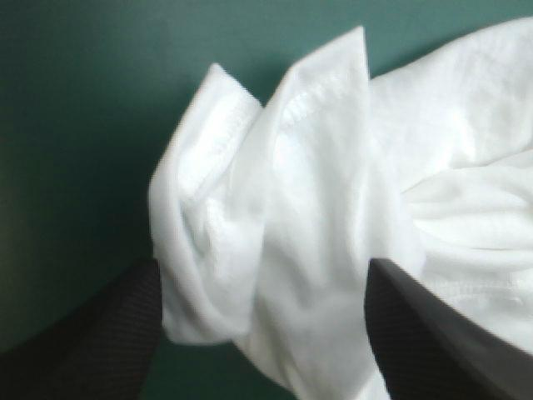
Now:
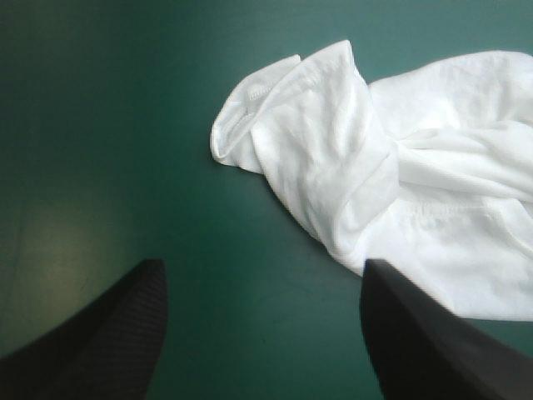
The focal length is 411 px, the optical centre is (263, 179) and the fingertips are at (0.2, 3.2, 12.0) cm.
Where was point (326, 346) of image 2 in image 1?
out of view
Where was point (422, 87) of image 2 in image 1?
[429, 98]
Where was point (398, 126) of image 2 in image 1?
[395, 173]
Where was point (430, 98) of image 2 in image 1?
[438, 113]
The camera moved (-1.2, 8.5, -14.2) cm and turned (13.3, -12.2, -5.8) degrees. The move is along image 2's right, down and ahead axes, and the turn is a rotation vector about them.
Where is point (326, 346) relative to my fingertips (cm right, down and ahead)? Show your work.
Match in image 1: out of view, so can't triangulate
Estimated depth ≈ 30.6 cm
Right of the camera = (x - centre x) * depth / focal length = (326 - 263) * 30.6 / 411 = 4.7 cm
Down from the camera = (y - centre y) * depth / focal length = (346 - 179) * 30.6 / 411 = 12.4 cm
Offset = (right, down, depth) - fingertips = (4.7, 12.4, 30.6) - (0.2, 3.2, 12.0) = (4.5, 9.2, 18.6) cm
Between the fingers? no
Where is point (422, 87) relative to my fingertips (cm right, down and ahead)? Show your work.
Match in image 1: (429, 98)
Lens distortion: small
Without the rotation = (429, 98) rotated by (-13.3, 12.2, 5.8) degrees = (542, 214)
Shift in y = 214 - 87 = 127 px
Pixels from centre = 214 - 179 = 35 px
Depth = (focal length * move down - pixels from centre * move ahead) / shift = (411 * 8.5 - 35 * (-14.2)) / 127 = (3493.5 - (-497)) / 127 = 3990.5 / 127 = 31.4 cm
Right of the camera = (x - centre x) * depth / focal length = (422 - 263) * 31.4 / 411 = 12.1 cm
Down from the camera = (y - centre y) * depth / focal length = (87 - 179) * 31.4 / 411 = -7.0 cm
Offset = (right, down, depth) - fingertips = (12.1, -7.0, 31.4) - (0.2, 3.2, 12.0) = (11.9, -10.2, 19.4) cm
Between the fingers? no
